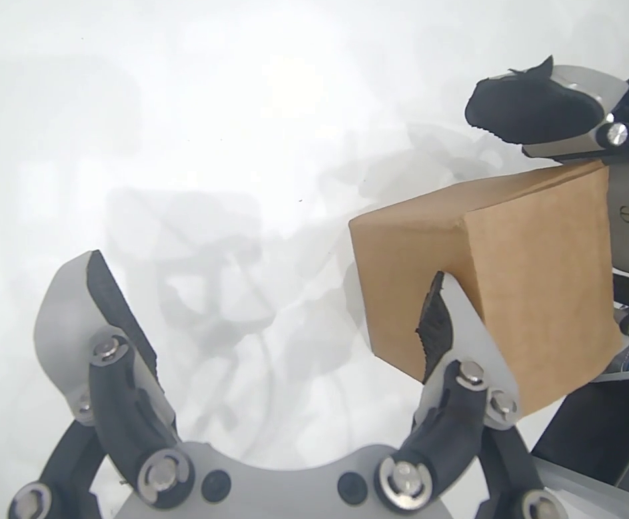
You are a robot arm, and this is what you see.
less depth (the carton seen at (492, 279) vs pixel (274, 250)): The carton seen at (492, 279).
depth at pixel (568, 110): 12 cm.
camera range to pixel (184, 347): 15 cm.
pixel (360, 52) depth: 17 cm.
